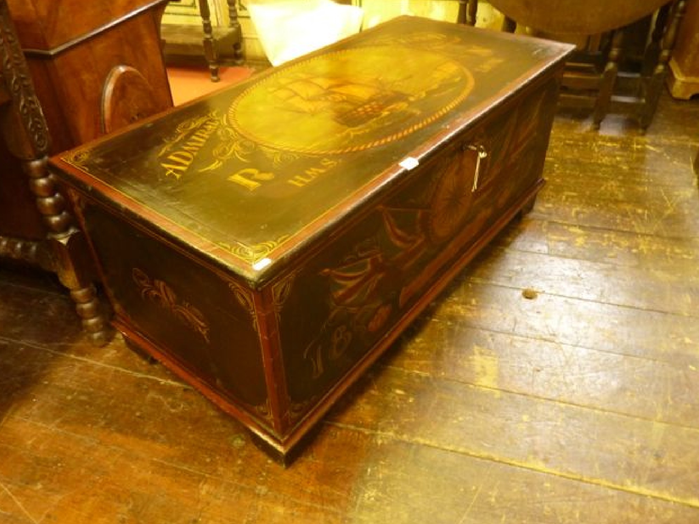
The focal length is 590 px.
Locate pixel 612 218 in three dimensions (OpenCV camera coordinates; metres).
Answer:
(0.88, -0.14, 1.98)

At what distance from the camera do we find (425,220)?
4.51ft

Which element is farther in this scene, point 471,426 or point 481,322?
point 481,322

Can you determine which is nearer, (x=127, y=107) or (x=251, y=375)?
(x=251, y=375)

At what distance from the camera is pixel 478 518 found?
1137 millimetres

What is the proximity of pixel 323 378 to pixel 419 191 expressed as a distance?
0.45 m

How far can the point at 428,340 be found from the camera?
153cm

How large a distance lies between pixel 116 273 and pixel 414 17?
1.38m

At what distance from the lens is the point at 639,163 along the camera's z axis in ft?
7.51

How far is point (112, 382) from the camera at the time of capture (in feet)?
4.70

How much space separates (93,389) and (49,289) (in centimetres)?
46

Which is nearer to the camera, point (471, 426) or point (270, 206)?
point (270, 206)

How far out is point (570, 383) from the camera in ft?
4.62

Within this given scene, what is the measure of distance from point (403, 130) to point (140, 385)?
865 mm

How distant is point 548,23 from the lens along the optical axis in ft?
7.85

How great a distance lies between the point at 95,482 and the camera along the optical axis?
3.95ft

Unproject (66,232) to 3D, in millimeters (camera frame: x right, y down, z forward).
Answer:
(-658, -69, 1374)

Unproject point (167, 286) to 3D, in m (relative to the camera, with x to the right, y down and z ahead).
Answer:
(-0.36, 0.05, 1.17)

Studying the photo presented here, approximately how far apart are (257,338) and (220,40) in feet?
7.67

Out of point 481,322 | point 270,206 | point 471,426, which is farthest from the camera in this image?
point 481,322

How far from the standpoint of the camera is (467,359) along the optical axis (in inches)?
58.2

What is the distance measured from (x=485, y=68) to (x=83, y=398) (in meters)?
1.35

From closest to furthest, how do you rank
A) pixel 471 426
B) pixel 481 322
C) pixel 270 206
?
pixel 270 206 < pixel 471 426 < pixel 481 322
